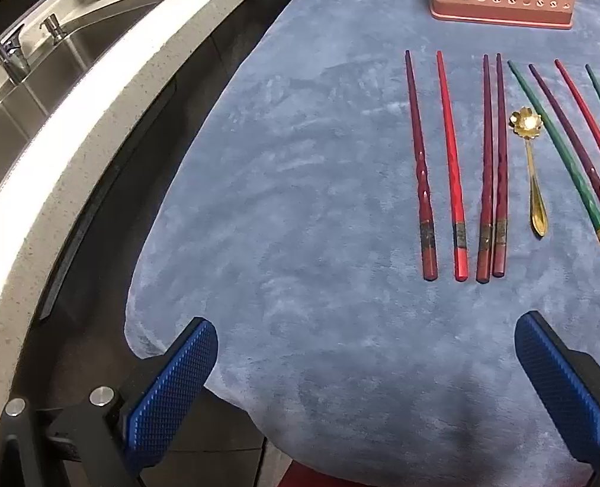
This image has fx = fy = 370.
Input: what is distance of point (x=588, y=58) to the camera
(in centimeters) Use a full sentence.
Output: The distance between the lens and point (x=588, y=58) is 26.7 cm.
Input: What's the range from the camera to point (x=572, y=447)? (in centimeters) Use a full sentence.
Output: The estimated depth of point (x=572, y=447) from the camera is 5.9 cm.
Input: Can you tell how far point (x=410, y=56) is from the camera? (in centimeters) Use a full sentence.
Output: Seen from the camera, point (x=410, y=56) lies at a depth of 32.1 cm.
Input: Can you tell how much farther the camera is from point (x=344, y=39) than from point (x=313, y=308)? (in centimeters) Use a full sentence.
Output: The camera's distance to point (x=344, y=39) is greater than its distance to point (x=313, y=308) by 13.2 cm.
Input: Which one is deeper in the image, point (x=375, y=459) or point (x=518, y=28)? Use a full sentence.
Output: Between point (x=518, y=28) and point (x=375, y=459), the one lying at greater depth is point (x=518, y=28).
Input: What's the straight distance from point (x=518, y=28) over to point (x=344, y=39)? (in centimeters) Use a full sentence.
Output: The distance separating point (x=518, y=28) and point (x=344, y=39) is roughly 21.1 cm.
